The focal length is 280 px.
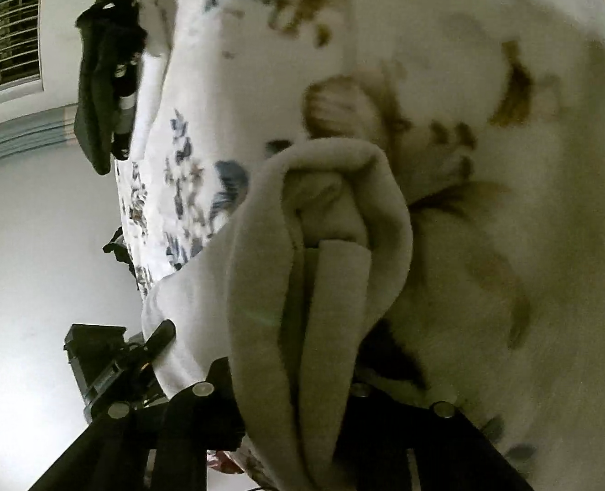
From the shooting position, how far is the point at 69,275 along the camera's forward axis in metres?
1.400

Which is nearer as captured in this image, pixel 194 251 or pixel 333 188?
pixel 333 188

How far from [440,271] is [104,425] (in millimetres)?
133

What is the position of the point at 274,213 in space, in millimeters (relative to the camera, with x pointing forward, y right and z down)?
(78, -8, -9)

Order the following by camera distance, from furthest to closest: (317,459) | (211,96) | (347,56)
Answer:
(211,96), (347,56), (317,459)

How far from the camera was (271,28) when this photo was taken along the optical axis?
15.3cm

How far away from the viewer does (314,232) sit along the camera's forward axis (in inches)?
3.38

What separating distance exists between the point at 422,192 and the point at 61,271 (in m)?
2.060

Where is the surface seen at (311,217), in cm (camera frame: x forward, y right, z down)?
(8.6, 0.3, -0.8)

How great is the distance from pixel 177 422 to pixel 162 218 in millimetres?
402

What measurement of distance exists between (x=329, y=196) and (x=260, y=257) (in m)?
0.028

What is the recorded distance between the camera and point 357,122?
128 mm

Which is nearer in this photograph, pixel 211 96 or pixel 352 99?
pixel 352 99

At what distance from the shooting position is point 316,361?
0.075 m

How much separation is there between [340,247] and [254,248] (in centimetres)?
2.4

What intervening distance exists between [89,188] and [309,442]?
216.3cm

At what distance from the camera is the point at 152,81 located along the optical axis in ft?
1.066

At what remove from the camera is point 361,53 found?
114mm

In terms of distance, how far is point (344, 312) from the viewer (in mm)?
78

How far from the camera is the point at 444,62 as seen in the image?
0.087m

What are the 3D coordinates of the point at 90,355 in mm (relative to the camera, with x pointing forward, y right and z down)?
(295, -296, 152)

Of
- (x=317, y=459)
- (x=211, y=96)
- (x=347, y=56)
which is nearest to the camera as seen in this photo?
(x=317, y=459)

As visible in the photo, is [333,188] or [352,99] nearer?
[333,188]
